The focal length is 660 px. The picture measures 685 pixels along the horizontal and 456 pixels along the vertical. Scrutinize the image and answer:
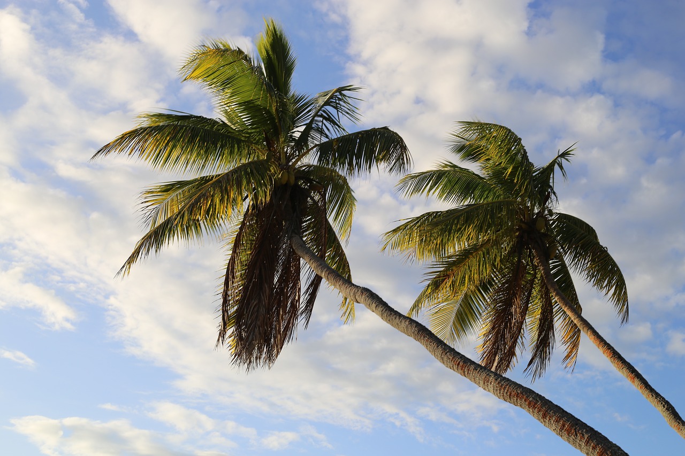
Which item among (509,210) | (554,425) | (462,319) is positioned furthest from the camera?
(462,319)

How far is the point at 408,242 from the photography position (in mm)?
13664

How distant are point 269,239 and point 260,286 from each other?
2.90ft

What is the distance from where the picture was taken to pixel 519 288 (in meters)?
14.7

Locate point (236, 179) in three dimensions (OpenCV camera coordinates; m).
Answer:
(-1.68, -0.78, 10.55)

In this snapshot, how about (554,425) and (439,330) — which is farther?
(439,330)

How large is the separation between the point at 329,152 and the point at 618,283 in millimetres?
7086

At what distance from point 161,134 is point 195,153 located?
69 centimetres

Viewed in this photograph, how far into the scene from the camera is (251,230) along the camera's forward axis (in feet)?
40.9

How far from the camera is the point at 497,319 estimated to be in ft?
49.0

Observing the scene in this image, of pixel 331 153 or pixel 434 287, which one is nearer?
pixel 331 153

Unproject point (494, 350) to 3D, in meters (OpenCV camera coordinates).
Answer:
(3.45, 2.78, 15.05)

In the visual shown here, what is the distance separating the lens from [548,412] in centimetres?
671

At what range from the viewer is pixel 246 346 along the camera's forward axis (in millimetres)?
11359

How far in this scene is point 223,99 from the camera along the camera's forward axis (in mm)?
12719

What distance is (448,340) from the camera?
1681 centimetres

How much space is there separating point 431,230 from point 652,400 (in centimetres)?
488

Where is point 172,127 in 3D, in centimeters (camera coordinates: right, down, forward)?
(-292, -173, 1141)

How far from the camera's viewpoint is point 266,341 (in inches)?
467

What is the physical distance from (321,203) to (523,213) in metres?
4.63

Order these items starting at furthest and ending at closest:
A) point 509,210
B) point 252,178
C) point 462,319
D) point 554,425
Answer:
point 462,319, point 509,210, point 252,178, point 554,425

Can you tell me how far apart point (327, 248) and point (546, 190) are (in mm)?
4947

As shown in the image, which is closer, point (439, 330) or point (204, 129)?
point (204, 129)
